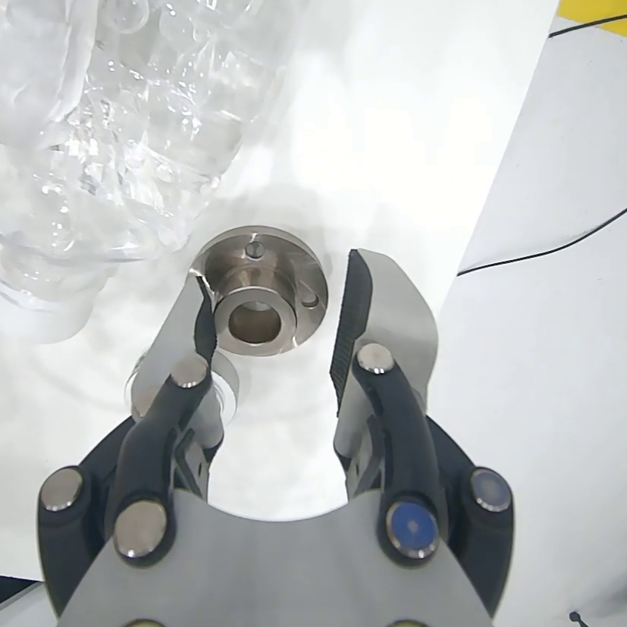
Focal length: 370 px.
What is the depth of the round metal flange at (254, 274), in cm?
12.8
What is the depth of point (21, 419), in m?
0.182
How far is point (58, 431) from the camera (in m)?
0.187
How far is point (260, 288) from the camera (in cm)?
11.8
